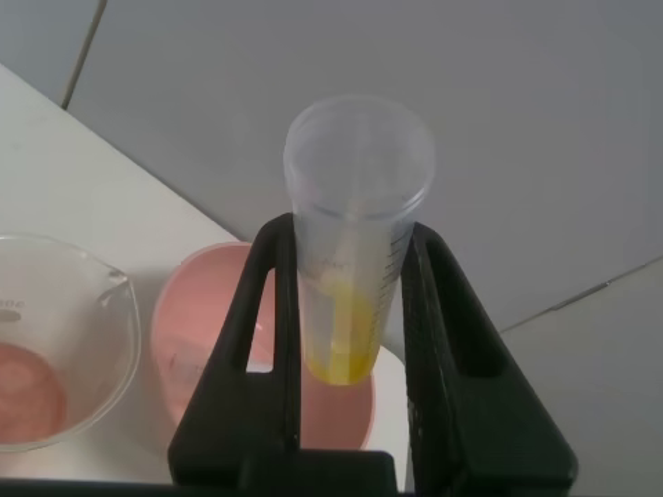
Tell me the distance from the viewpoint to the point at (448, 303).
9.6cm
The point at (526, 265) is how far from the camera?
35.3cm
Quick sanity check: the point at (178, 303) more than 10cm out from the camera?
Yes
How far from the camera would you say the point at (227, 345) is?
8.6cm
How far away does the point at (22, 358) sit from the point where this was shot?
23.1cm
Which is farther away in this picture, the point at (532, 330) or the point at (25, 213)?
The point at (532, 330)
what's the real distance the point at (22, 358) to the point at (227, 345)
20.9cm
